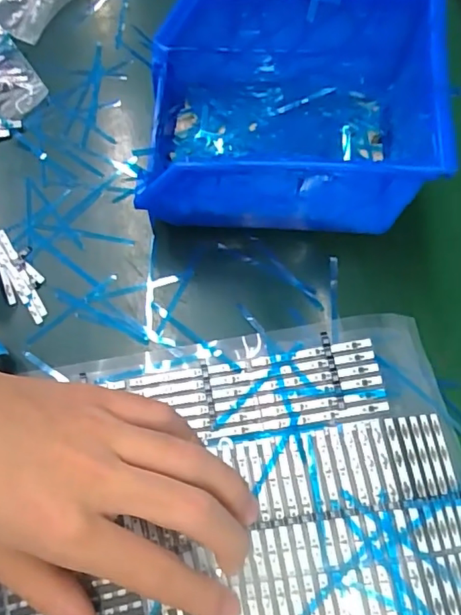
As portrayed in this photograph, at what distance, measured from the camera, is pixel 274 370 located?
0.27m

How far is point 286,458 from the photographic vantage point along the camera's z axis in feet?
0.85

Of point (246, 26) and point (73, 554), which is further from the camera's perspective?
point (246, 26)

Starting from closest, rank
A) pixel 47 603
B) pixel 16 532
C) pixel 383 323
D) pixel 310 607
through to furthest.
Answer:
pixel 16 532 < pixel 47 603 < pixel 310 607 < pixel 383 323

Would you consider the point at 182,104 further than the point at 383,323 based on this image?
Yes

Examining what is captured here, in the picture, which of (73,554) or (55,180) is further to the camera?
(55,180)

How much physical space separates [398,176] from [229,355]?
11.4 centimetres

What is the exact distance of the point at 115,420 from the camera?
0.23 meters

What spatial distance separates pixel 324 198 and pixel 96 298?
0.13m

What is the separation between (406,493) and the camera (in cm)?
24.9

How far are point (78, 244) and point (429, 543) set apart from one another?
23.4 centimetres

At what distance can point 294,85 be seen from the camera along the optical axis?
1.044 feet

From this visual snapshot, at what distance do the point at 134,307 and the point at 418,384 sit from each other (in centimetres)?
15.3

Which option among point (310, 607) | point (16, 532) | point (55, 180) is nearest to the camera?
point (16, 532)

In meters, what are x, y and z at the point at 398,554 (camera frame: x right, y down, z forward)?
(0.073, 0.112, 0.240)

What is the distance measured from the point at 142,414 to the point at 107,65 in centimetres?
23.5

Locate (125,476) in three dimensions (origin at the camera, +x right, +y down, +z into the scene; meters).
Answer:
(-0.043, 0.069, 0.207)

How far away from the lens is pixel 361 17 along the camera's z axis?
0.29 metres

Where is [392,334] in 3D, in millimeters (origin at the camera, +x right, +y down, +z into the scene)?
(81, 15, 284)

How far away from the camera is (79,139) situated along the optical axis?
326 mm

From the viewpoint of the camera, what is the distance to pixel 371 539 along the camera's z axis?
24.4 cm

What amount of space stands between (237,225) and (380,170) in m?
0.09

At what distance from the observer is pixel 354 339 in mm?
278
